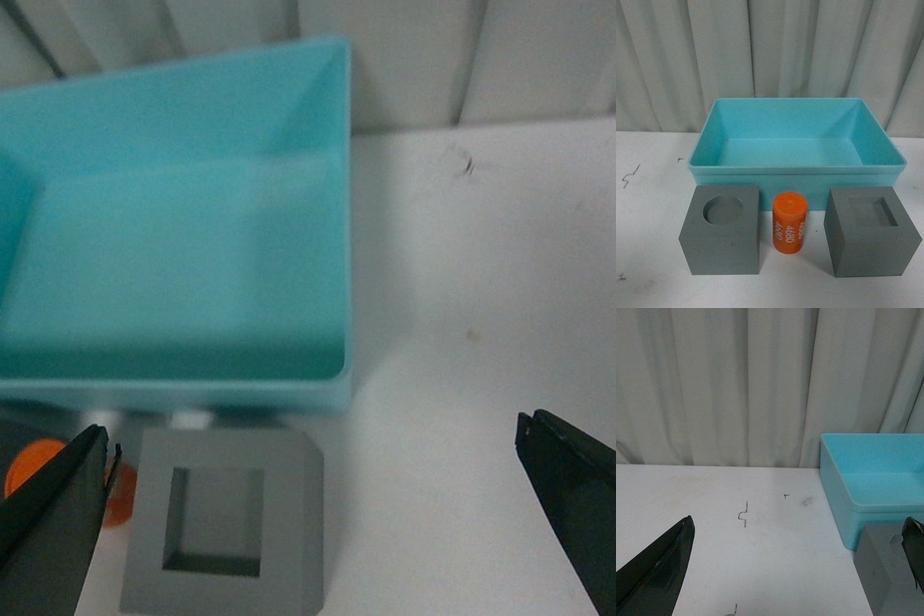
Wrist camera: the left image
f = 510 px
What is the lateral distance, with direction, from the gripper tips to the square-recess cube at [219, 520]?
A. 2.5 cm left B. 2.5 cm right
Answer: A. 2.5 cm left
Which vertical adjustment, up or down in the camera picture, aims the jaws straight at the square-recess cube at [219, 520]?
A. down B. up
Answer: A. down
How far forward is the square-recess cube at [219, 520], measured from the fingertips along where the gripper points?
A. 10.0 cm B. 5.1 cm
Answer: A. 10.0 cm
